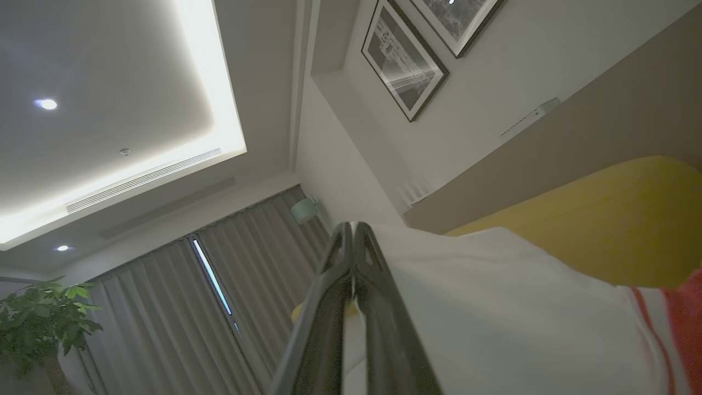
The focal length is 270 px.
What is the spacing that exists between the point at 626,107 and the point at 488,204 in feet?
1.88

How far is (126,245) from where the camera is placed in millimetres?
2954

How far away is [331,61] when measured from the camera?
1968 millimetres

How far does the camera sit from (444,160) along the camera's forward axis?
5.266 ft

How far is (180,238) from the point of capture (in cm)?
312.2

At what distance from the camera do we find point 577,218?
0.59 metres

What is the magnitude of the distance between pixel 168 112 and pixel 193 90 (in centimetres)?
27.9

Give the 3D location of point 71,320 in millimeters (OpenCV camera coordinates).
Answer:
(-2336, 929, 2103)

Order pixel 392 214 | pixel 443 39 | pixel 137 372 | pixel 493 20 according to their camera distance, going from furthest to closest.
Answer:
1. pixel 137 372
2. pixel 392 214
3. pixel 443 39
4. pixel 493 20

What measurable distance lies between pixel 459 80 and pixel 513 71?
272mm

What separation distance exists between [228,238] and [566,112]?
11.073 ft

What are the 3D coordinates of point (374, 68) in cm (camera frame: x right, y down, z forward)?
(14.9, -90.3, 171.0)

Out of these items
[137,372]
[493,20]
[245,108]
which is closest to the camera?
[493,20]

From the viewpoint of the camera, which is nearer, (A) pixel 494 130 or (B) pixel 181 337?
(A) pixel 494 130

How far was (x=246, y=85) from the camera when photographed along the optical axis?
2.09 metres

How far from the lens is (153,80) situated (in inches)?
70.75

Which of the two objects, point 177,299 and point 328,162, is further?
point 177,299

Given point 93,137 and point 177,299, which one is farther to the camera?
point 177,299

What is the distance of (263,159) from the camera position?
10.413ft

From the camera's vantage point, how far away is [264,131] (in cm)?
270.9

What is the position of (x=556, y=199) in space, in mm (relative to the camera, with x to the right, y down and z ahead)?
(533, -24, 680)

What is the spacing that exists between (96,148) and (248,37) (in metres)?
1.48

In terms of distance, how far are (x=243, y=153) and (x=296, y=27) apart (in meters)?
1.40
